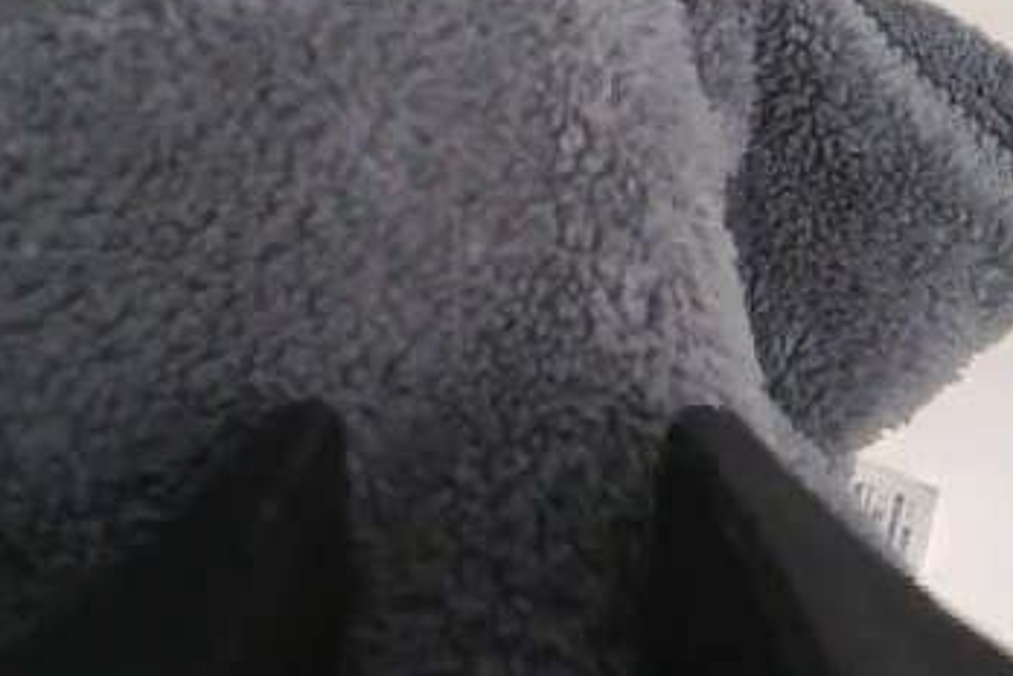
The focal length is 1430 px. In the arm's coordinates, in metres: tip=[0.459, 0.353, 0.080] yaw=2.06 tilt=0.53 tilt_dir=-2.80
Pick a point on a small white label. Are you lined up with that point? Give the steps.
Small white label: pixel (895, 514)
Going straight down, the gripper lands at: (501, 588)
Offset right in the picture ≈ 0.023 m
Offset up in the picture ≈ 0.008 m
Picture right, in the arm's axes = (cos(yaw), sin(yaw)) = (cos(2.06), sin(2.06)) = (-0.470, 0.883)
Picture up, in the arm's axes = (-sin(yaw), cos(yaw)) = (-0.883, -0.470)
Move = offset right · picture right + offset up · picture up = 0.023 · (-0.470, 0.883) + 0.008 · (-0.883, -0.470) = (-0.018, 0.017) m
New position = tip + move = (0.459, 0.353) + (-0.018, 0.017) = (0.441, 0.370) m
Distance to move = √((-0.018)² + 0.017²) = 0.025 m
Lined up (within 0.02 m)? 0.025 ≥ 0.02, so no
